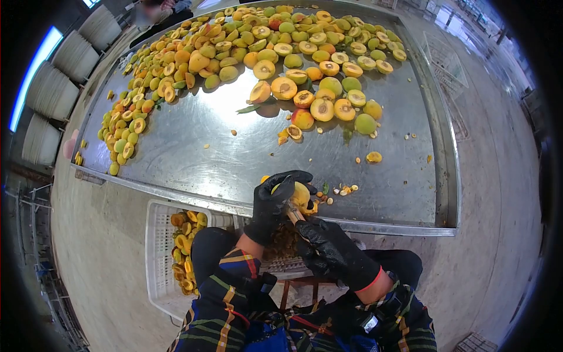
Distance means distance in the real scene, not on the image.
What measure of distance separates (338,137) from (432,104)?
42.0cm

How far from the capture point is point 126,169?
1.768ft

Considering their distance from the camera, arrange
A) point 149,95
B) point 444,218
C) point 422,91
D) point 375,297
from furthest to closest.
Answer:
point 149,95 → point 422,91 → point 444,218 → point 375,297

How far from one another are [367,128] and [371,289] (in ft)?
1.235

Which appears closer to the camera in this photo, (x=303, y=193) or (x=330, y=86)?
(x=303, y=193)

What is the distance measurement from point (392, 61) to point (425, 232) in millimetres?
621

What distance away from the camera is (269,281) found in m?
0.324

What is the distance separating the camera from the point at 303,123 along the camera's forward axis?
441mm

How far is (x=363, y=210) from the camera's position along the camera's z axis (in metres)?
0.396

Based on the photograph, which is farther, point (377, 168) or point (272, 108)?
point (272, 108)

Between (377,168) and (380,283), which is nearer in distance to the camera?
(380,283)

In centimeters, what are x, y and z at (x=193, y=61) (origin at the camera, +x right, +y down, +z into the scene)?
(-29.8, -41.8, 46.8)

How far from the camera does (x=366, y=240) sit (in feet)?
2.377

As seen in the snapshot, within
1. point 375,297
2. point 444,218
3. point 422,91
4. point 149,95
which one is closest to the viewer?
point 375,297

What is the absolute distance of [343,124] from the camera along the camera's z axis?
45.1 centimetres

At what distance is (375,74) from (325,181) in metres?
0.427

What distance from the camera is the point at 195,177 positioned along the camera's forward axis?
1.551ft

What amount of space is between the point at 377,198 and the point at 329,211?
5.01 inches

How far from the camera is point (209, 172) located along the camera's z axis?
0.468 meters

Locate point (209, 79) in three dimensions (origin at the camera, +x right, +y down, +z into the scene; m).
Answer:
(-0.250, -0.368, 0.531)

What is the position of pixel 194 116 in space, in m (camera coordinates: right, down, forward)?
(-0.282, -0.218, 0.522)

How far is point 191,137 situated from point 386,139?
1.885 feet

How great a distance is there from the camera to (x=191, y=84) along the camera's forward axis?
0.534m
